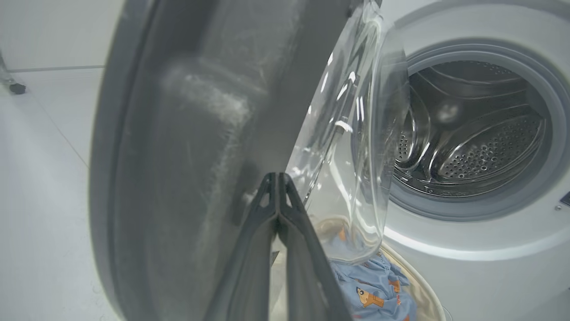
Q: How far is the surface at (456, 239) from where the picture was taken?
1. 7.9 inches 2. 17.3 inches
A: 2
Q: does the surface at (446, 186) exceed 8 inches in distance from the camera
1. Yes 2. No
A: 1
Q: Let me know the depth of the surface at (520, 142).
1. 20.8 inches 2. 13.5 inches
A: 2
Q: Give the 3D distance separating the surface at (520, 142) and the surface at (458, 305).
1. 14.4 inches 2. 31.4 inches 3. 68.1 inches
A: 1
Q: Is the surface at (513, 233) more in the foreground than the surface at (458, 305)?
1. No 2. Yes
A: 2
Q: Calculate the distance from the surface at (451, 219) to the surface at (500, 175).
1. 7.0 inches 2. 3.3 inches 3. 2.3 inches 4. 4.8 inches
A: 4
